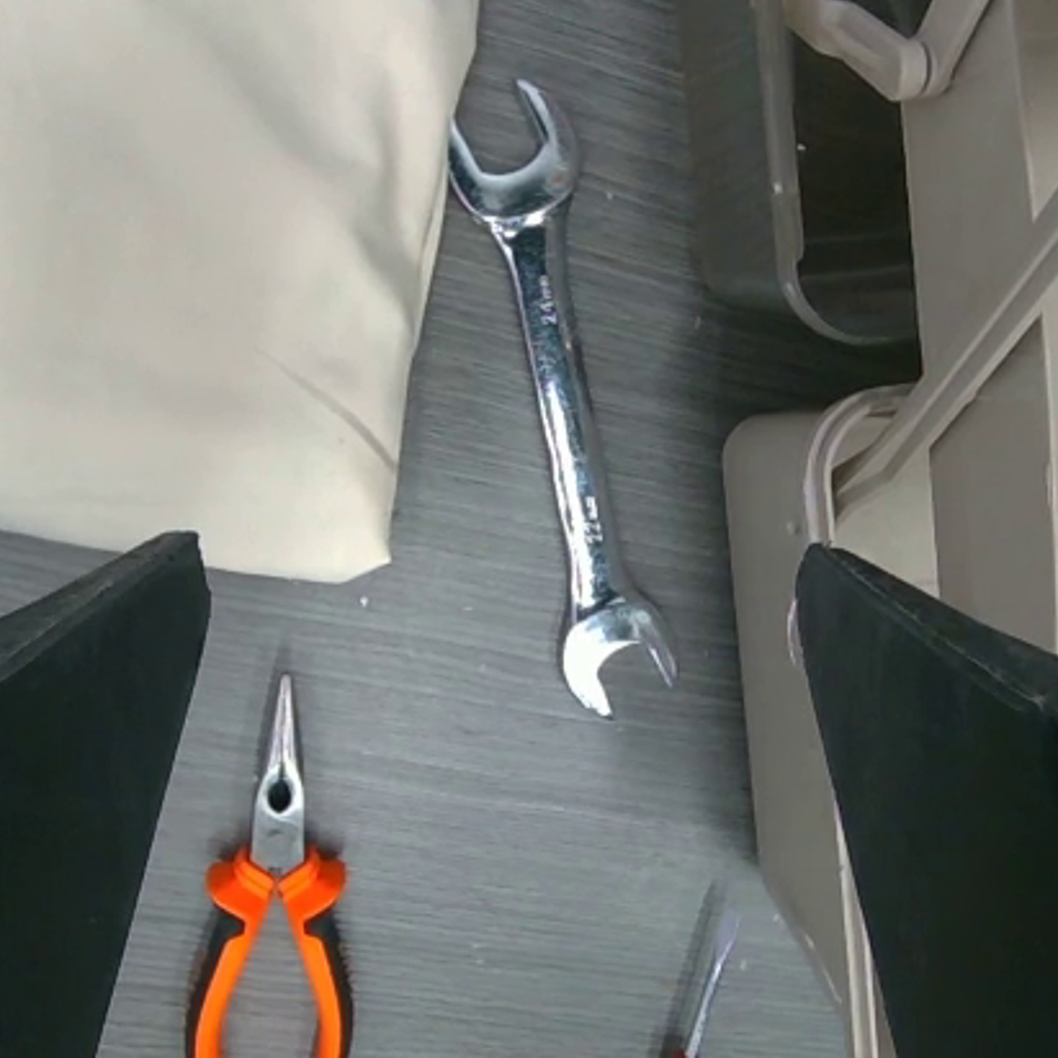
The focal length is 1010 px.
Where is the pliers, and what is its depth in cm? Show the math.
Pixel: (284, 866)
Edges: (212, 867), (343, 867)
Span in the image = 343 - 212 = 131 px
True span ≈ 4.4 cm
Depth = focal length * true span / span in the image = 1010 * 4.4 / 131 = 33.9 cm
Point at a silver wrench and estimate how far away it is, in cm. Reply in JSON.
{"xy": [523, 202], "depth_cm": 34.8}
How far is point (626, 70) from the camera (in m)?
0.36
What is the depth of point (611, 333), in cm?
36.3
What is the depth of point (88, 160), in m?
0.29
